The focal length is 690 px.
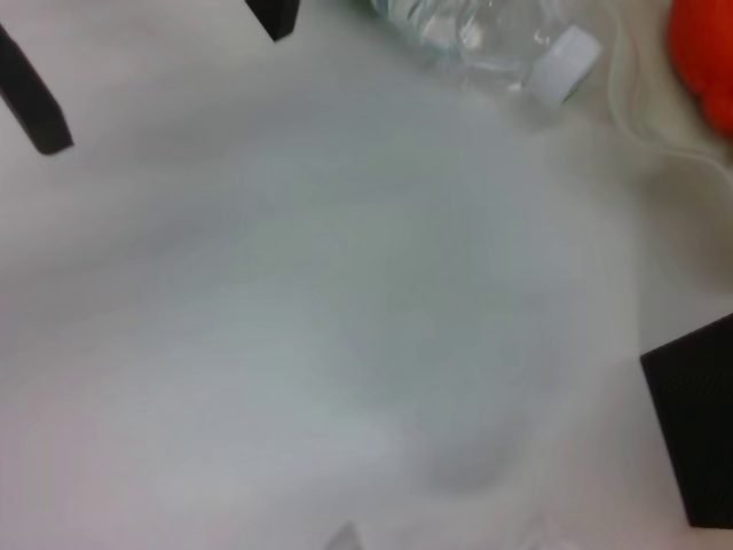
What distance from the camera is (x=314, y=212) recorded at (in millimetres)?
303

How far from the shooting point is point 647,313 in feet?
0.99

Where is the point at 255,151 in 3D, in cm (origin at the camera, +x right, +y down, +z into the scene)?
(-5.3, -5.6, 30.9)

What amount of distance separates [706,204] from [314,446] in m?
0.20

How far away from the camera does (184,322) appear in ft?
0.94

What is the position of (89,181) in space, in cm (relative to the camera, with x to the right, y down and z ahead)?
(-12.2, -4.1, 30.0)

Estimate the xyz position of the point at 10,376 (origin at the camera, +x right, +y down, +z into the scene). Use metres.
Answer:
(-0.142, 0.039, 0.274)

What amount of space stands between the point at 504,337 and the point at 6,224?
0.701ft

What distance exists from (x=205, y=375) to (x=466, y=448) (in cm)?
10.9

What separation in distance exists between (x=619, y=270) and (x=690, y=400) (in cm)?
6.6

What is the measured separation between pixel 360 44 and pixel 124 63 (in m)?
0.11

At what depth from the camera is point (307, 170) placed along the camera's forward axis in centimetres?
30.9

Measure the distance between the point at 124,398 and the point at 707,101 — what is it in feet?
0.92

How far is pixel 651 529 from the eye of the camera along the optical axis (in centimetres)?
27.7

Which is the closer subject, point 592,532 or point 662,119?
point 592,532

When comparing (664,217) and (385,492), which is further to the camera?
(664,217)

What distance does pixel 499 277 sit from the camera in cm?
30.1

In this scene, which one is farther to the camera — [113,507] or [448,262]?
[448,262]

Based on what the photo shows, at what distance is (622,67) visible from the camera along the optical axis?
0.930 ft

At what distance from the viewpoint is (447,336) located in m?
0.29

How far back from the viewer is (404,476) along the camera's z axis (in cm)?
27.5
